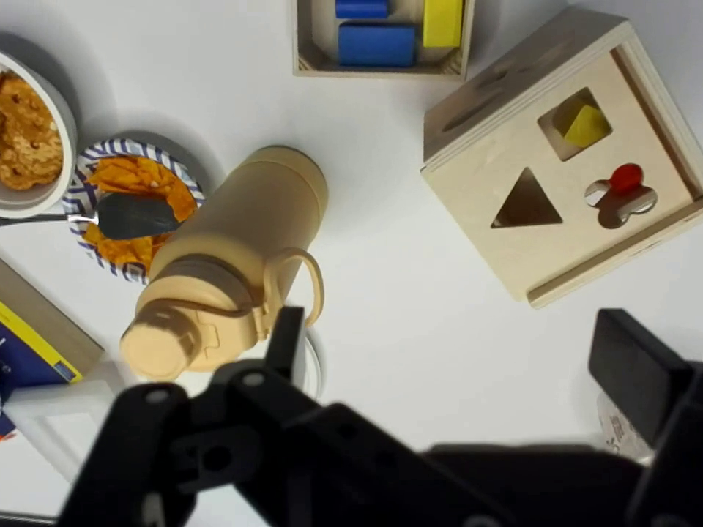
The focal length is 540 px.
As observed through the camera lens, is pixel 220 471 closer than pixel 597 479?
No

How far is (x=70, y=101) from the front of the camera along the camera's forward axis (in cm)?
51.1

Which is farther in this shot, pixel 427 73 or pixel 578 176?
pixel 427 73

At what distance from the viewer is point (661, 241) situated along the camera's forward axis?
35.5cm

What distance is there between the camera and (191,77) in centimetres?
48.7

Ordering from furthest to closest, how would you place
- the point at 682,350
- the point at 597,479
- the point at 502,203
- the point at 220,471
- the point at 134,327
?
the point at 682,350 > the point at 502,203 > the point at 134,327 > the point at 220,471 > the point at 597,479

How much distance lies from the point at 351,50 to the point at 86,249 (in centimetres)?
33.1

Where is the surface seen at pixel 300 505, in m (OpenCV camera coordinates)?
(-0.009, 0.045, 0.099)

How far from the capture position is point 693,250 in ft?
1.684

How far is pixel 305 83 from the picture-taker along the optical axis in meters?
0.478

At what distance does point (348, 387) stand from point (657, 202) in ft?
1.305

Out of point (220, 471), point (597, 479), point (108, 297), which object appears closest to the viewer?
point (597, 479)

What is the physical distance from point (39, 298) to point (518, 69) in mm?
561

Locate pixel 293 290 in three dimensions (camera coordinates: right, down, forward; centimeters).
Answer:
(-6.3, 3.0, 57.9)

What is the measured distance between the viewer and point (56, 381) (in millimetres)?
621

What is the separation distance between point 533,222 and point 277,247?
0.181 metres

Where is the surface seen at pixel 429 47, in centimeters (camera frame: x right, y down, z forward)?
(6.1, -17.0, 42.4)

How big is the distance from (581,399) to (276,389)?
586 millimetres

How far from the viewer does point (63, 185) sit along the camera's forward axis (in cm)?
48.6

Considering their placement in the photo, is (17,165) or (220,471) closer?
(220,471)

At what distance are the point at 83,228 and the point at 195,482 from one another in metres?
0.493

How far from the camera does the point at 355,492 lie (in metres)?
0.080

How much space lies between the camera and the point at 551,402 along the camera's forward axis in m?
0.620
